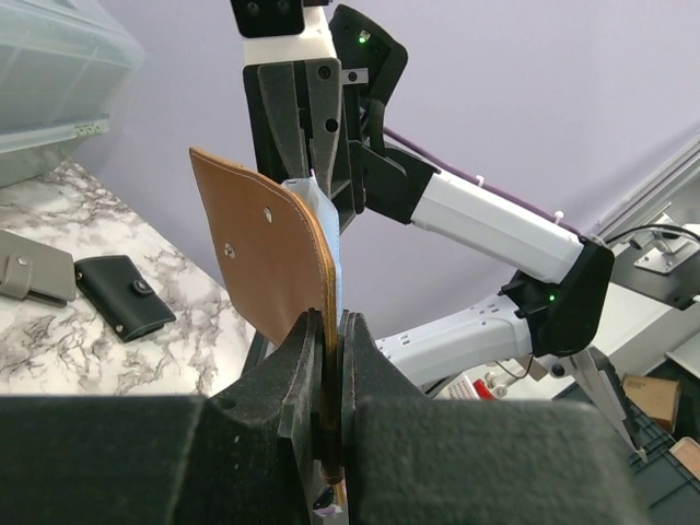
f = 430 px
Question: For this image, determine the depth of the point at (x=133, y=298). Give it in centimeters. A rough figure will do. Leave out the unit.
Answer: 49

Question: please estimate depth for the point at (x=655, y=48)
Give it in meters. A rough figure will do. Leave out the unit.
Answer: 0.66

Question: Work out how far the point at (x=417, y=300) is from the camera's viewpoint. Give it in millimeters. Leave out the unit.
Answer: 784

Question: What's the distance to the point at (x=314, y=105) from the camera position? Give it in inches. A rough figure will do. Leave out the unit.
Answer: 10

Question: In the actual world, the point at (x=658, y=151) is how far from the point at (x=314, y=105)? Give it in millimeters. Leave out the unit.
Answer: 714

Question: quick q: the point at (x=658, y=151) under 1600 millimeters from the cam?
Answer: yes

